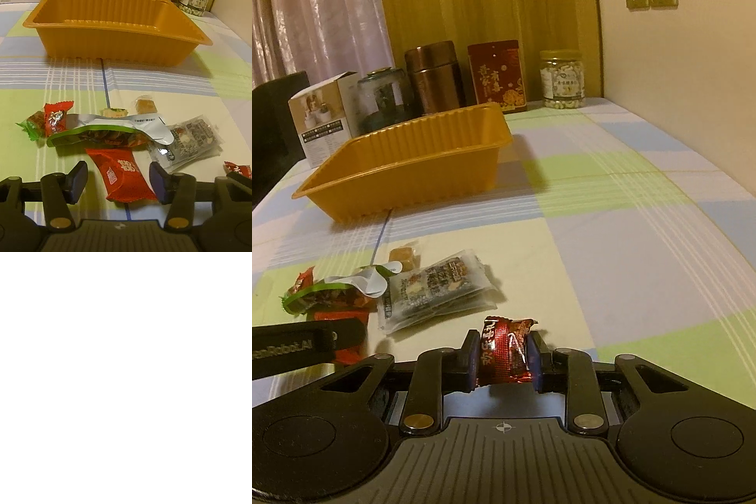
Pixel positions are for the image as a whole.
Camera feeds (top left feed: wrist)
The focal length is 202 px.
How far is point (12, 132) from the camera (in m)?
0.184
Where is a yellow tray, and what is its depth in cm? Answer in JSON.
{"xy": [114, 46], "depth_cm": 27.2}
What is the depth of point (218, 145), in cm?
21.8
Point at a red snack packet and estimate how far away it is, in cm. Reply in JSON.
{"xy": [125, 175], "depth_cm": 14.4}
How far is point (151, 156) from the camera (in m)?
0.188
